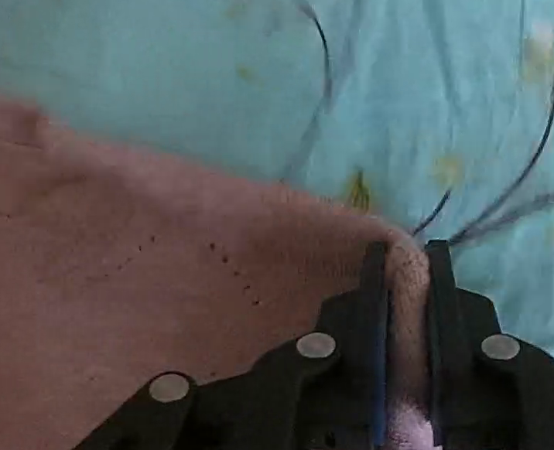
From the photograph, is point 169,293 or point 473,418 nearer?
point 473,418

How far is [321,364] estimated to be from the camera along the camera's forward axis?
0.08 meters

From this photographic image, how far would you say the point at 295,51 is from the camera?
163 millimetres

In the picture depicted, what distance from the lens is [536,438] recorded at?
5.5cm

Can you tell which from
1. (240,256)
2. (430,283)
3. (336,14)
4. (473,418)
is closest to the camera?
(473,418)

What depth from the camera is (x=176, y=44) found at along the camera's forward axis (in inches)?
7.20

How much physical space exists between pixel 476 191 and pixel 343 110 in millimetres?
51

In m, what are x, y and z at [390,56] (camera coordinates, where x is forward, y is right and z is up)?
(0.151, 0.037, 0.057)

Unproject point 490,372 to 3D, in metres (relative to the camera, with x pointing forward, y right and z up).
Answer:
(0.072, 0.034, -0.026)

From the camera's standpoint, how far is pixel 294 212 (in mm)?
127

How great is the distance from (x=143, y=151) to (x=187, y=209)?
0.02 metres

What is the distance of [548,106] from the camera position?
0.416ft

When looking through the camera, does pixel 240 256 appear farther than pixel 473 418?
Yes

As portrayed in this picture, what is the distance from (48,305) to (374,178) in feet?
0.37

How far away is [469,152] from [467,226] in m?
0.02

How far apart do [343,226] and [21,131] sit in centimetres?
13.8

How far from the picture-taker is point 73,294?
0.14 metres

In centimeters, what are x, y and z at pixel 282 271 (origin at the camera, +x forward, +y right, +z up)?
(12.6, 0.1, -1.2)

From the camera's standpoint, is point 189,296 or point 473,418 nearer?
point 473,418

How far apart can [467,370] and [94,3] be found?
0.752ft

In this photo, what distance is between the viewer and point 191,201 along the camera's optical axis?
0.442ft

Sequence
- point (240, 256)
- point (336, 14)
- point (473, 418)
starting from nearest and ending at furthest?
point (473, 418) → point (240, 256) → point (336, 14)

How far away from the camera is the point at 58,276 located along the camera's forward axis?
0.478 ft
